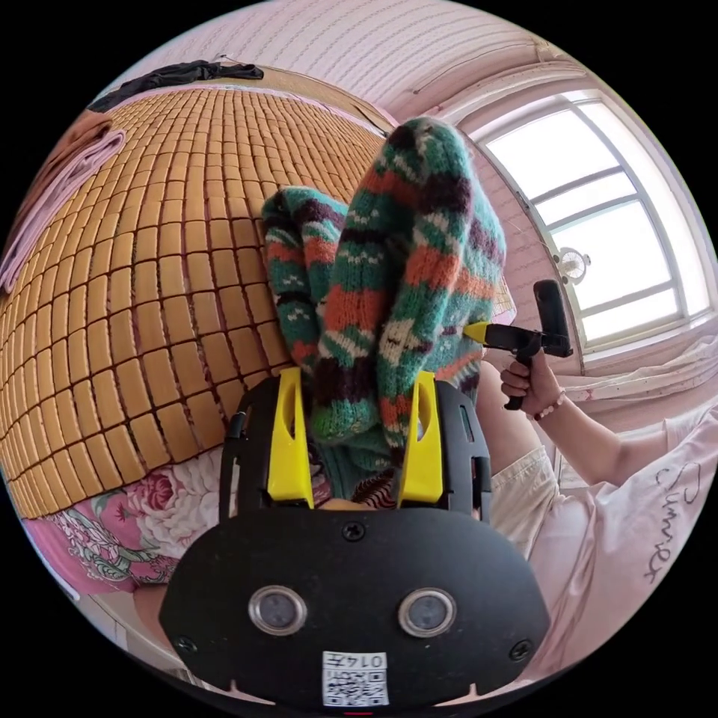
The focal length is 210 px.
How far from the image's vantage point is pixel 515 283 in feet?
4.696

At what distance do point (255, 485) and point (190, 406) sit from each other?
11.8 cm

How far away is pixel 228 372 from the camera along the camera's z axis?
0.509 ft

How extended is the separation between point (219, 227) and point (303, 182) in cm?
19.0

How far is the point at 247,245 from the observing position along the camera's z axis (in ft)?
0.594

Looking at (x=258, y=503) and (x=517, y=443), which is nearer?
(x=258, y=503)

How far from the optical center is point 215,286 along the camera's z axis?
15.7 cm

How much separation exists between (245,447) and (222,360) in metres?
0.115

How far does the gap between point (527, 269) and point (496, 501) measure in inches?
73.44

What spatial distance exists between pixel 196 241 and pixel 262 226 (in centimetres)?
8.0

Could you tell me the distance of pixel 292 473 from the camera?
66 mm

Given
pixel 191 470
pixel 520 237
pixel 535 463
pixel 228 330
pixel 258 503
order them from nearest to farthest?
1. pixel 258 503
2. pixel 191 470
3. pixel 228 330
4. pixel 535 463
5. pixel 520 237

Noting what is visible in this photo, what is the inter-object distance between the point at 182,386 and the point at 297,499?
5.44 inches

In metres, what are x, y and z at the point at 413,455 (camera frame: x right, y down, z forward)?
(0.019, 0.033, 0.073)

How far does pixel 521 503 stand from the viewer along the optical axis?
266 mm

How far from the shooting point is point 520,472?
0.305m

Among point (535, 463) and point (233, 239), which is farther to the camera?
point (535, 463)

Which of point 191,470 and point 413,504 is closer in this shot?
point 413,504

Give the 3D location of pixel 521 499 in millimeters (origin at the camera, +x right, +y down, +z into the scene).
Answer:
(294, 243, 271)

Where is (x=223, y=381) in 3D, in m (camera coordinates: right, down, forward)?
(-0.115, 0.012, 0.152)

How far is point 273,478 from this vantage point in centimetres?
6.3

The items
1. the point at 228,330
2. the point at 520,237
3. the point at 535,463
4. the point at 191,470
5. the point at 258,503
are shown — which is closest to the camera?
the point at 258,503

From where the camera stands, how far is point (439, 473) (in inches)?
2.62
